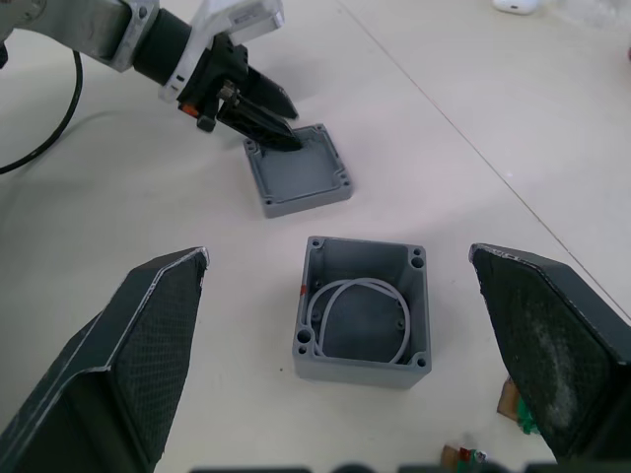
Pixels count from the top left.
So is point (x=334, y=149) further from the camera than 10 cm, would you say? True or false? true
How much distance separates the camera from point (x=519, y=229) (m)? 0.285 m
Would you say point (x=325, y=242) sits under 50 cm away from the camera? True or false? true
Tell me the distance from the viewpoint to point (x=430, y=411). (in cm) 21.7 cm
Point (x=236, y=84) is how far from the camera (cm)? 28.6 cm
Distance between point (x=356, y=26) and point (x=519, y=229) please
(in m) 0.309 m
